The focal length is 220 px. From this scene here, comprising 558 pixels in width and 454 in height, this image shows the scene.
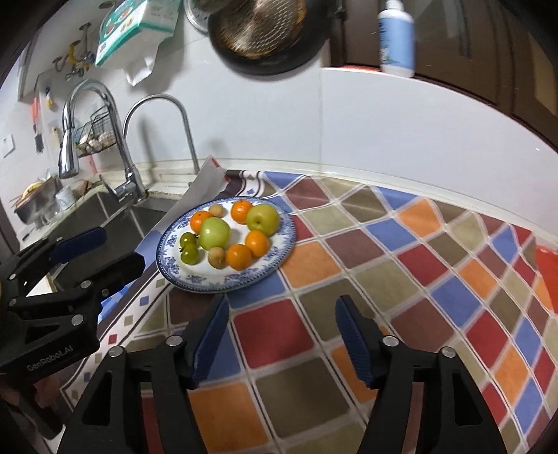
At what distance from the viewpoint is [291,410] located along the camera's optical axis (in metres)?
0.146

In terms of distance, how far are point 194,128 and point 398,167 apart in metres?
0.446

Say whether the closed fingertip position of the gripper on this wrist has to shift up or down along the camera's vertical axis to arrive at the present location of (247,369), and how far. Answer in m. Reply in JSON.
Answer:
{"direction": "down", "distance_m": 0.088}

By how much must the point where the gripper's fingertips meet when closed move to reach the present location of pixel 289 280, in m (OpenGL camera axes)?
(0.009, -0.013, -0.132)

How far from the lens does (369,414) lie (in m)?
0.133

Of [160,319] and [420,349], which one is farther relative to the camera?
[160,319]

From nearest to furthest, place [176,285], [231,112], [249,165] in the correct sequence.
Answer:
[176,285] → [231,112] → [249,165]

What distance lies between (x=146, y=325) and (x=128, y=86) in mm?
649

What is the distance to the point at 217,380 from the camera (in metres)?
0.169

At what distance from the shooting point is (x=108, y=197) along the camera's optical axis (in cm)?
59.7

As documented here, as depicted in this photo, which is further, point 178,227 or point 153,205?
point 153,205

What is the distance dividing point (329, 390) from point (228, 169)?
17.62 inches

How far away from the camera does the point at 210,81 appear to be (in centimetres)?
33.8

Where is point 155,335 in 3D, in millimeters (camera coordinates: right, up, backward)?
(-150, -112, -204)

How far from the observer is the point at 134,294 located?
0.814 feet

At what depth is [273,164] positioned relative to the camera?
0.425 metres

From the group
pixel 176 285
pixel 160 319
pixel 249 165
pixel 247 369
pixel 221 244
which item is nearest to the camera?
pixel 247 369

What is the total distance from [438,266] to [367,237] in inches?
4.84

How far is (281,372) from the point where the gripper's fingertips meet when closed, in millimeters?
100

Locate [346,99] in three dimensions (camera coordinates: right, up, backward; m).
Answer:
(0.107, 0.234, -0.291)

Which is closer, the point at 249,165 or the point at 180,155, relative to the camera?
the point at 249,165

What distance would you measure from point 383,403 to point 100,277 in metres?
0.141

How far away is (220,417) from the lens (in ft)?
0.459

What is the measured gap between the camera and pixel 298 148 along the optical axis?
38.4cm

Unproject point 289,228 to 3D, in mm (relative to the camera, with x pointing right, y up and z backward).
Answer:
(11, 18, -322)

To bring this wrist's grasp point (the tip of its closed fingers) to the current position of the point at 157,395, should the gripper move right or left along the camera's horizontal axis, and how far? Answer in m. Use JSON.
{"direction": "left", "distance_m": 0.039}

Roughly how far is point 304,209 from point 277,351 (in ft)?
0.822
